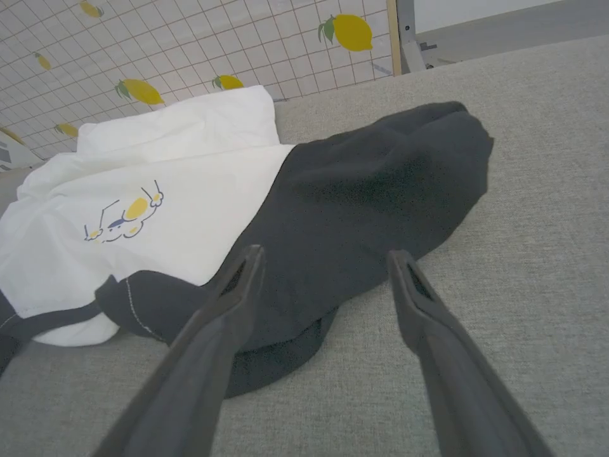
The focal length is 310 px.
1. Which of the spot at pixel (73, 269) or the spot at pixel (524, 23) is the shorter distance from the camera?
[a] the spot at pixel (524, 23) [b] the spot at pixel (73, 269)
[b]
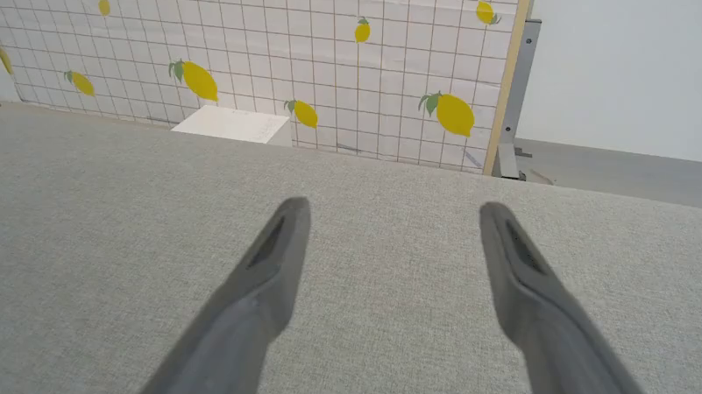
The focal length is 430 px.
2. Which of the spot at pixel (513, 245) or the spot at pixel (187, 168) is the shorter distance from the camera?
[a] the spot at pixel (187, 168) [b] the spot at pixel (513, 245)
[b]
